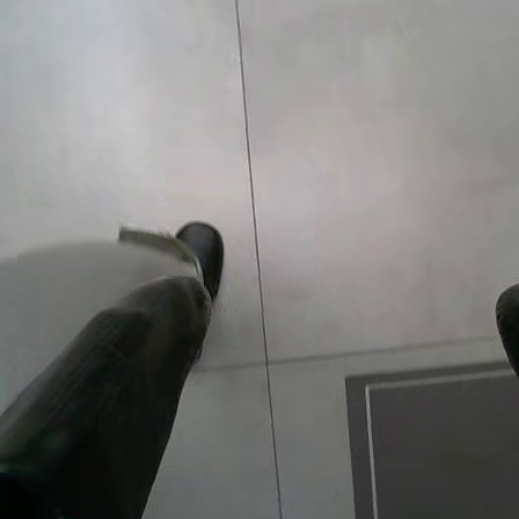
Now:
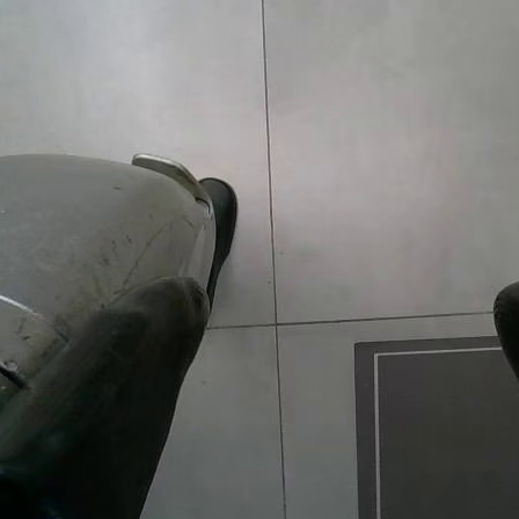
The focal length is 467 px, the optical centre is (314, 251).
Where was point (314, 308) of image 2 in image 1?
[304, 345]
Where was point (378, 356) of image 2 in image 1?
[369, 388]
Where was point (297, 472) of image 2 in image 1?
[294, 509]
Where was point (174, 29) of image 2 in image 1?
[155, 80]
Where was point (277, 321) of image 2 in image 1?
[268, 360]
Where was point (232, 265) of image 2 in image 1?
[220, 307]
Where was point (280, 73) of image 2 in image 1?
[261, 118]
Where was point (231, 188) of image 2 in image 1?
[216, 230]
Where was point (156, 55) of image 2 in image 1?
[139, 105]
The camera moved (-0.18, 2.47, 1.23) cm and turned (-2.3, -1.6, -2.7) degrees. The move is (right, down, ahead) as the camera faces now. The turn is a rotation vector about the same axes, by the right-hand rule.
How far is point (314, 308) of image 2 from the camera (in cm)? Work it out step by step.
In image 1: (304, 345)
Lens distortion: small
Without the rotation = (304, 345) rotated by (2.3, 1.6, 2.7) degrees = (313, 325)
Disparity in y = 325 - 308 = 17 px
Pixels from centre = 325 - 251 = 74 px
Depth = (focal length * move down - pixels from centre * move ahead) / disparity = (467 * 2.47 - 74 * 1.23) / 17 = (1153.49 - 91.02) / 17 = 1062.47 / 17 = 62.5 cm
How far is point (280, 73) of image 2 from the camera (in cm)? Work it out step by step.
In image 1: (261, 118)
Lens distortion: small
Without the rotation = (261, 118) rotated by (2.3, 1.6, 2.7) degrees = (280, 96)
Disparity in y = 96 - 73 = 23 px
Pixels from centre = 96 - 251 = -155 px
Depth = (focal length * move down - pixels from centre * move ahead) / disparity = (467 * 2.47 - (-155) * 1.23) / 23 = (1153.49 - (-190.65)) / 23 = 1344.14 / 23 = 58.4 cm
